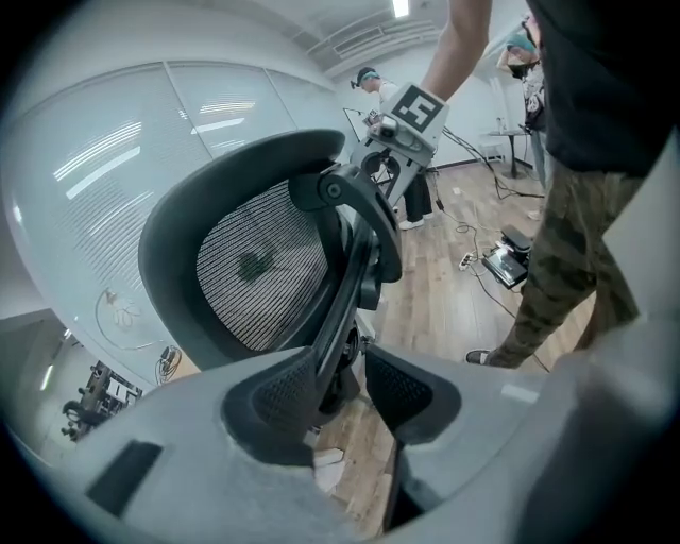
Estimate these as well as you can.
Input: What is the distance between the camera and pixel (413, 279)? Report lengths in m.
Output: 1.231 metres.
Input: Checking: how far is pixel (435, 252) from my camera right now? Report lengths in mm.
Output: 1326 millimetres.
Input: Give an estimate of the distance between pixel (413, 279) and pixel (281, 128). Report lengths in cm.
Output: 176.2 centimetres.
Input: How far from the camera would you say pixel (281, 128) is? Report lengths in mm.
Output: 1103 millimetres.
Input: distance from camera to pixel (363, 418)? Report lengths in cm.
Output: 67.5 centimetres.
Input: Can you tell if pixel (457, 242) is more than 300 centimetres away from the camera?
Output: No.
